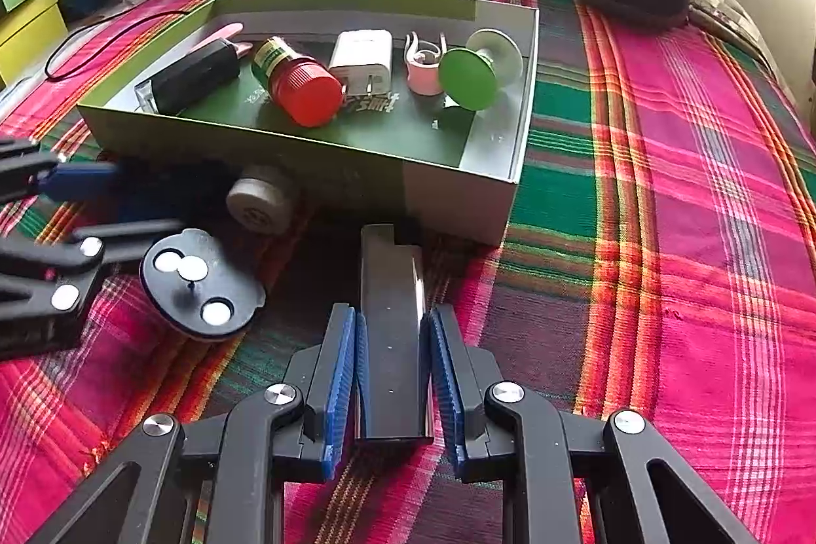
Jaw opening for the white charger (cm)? 3.2
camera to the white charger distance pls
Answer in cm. 19.6
